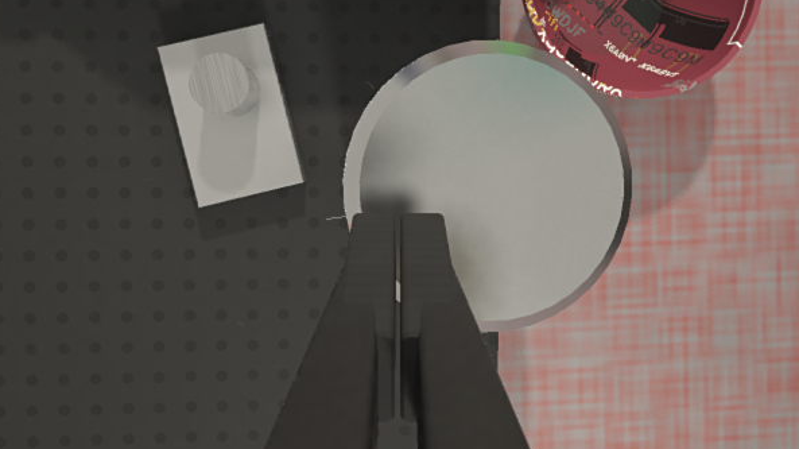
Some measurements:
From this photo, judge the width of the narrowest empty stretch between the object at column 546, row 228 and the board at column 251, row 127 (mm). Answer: 19 mm
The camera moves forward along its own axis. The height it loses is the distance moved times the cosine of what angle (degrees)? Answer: 8 degrees
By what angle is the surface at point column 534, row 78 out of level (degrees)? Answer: 0 degrees
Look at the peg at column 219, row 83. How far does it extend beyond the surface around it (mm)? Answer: 23 mm
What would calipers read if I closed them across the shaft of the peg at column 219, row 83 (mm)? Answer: 22 mm
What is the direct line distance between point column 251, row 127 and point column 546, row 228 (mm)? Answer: 136 mm
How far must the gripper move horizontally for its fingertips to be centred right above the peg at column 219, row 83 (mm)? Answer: 73 mm
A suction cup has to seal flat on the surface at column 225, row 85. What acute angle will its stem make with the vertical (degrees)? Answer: 0 degrees
